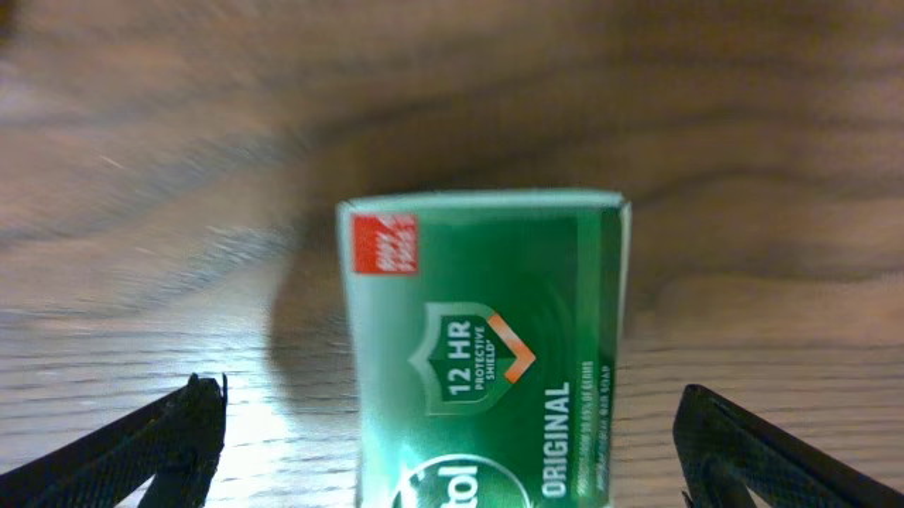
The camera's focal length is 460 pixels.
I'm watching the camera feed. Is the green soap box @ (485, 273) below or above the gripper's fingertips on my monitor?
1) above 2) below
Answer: 1)
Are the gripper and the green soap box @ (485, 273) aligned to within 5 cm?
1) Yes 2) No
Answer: 1)
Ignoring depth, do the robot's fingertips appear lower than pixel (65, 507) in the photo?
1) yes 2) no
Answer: 2)
